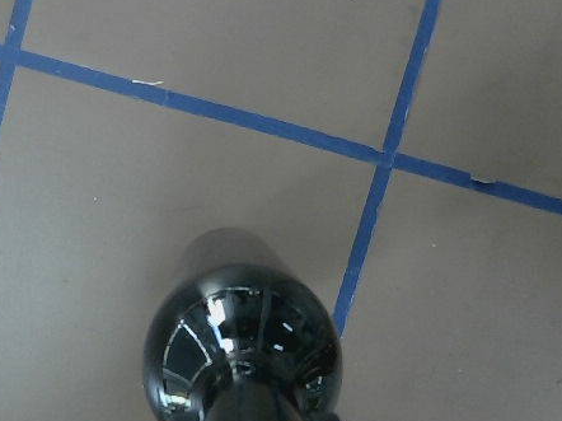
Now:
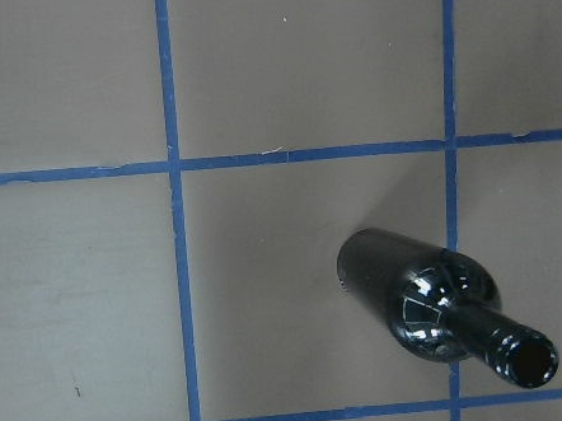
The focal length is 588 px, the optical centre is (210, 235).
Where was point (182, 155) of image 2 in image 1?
[25, 45]
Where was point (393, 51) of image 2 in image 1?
[350, 9]
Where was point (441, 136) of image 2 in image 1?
[378, 145]
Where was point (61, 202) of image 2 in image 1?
out of view
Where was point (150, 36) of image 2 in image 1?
out of view
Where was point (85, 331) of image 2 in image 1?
out of view
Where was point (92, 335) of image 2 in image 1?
out of view
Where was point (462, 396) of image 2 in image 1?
out of view
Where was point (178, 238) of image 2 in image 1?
out of view
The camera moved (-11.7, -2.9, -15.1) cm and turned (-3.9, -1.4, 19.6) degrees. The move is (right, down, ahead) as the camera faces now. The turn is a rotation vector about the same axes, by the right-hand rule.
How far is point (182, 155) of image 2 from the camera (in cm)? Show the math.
Match in image 1: (25, 45)
Lens distortion: small
With the camera's turn undone = (25, 45) rotated by (3.9, 1.4, -19.6) degrees = (-23, 75)
Parallax in x = -23 - 182 = -205 px
Pixels from centre = -23 - 210 = -233 px
Depth = (focal length * move right - pixels from centre * move ahead) / parallax = (588 * (-11.7) - (-233) * (-15.1)) / (-205) = (-6879.6 - 3518.3) / (-205) = -10397.9 / (-205) = 50.7 cm
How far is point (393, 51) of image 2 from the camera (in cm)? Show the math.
Match in image 1: (350, 9)
Lens distortion: small
With the camera's turn undone = (350, 9) rotated by (3.9, 1.4, -19.6) degrees = (276, -77)
Parallax in y = -77 - 51 = -128 px
Pixels from centre = -77 - 235 = -312 px
Depth = (focal length * move down - pixels from centre * move ahead) / parallax = (588 * (-2.9) - (-312) * (-15.1)) / (-128) = (-1705.2 - 4711.2) / (-128) = -6416.4 / (-128) = 50.1 cm
